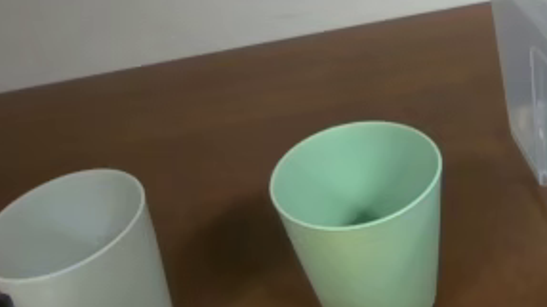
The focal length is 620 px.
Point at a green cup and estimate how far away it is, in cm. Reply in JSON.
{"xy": [355, 182], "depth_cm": 32.4}
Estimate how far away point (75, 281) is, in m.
0.26
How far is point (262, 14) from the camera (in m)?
0.62
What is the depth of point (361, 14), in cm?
62.5
